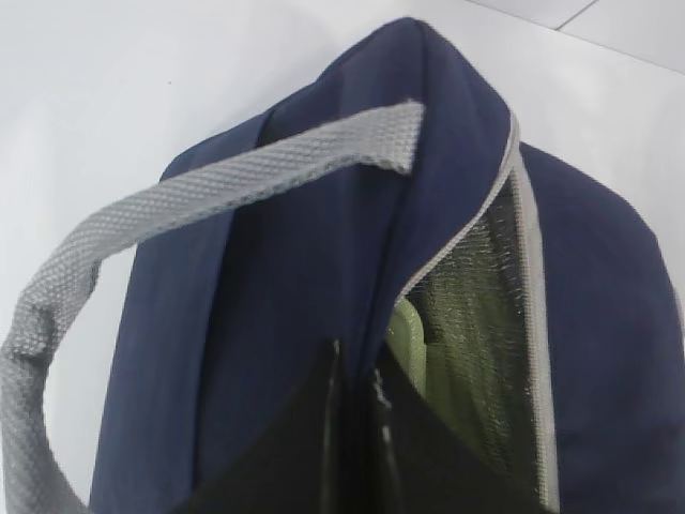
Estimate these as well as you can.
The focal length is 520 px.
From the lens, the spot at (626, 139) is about 493 mm away.
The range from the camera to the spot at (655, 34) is 480 mm.
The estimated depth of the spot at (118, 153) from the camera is 314 mm.
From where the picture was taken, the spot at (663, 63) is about 524 mm away.
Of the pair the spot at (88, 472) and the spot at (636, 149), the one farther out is the spot at (636, 149).
